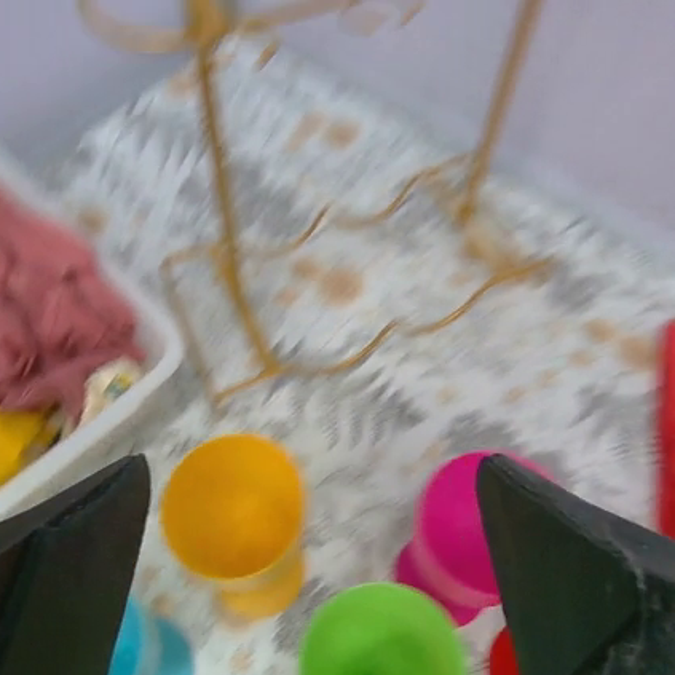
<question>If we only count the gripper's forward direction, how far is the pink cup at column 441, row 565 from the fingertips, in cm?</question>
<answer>The axial distance from the jaws to the pink cup at column 441, row 565 is 5.8cm.</answer>
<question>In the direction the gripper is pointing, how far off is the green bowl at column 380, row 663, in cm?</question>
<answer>The green bowl at column 380, row 663 lies ahead of the gripper tips, along the gripper axis, by 2.2cm.</answer>
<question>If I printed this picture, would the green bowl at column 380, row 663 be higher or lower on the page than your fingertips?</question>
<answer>In the picture, the green bowl at column 380, row 663 appears lower than the fingertips.</answer>
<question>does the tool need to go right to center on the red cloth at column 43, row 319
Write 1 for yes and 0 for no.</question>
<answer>0</answer>
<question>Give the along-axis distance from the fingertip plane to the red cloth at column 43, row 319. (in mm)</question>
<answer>Projected onto the approach axis, the distance from the fingertips to the red cloth at column 43, row 319 comes to 263mm.</answer>
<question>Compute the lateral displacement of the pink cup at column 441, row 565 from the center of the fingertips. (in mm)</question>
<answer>The sideways correction needed to align the end effector with the pink cup at column 441, row 565 is 66mm to the right.</answer>
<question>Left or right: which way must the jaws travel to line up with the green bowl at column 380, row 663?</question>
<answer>To reach the green bowl at column 380, row 663, the hand has to go right.</answer>
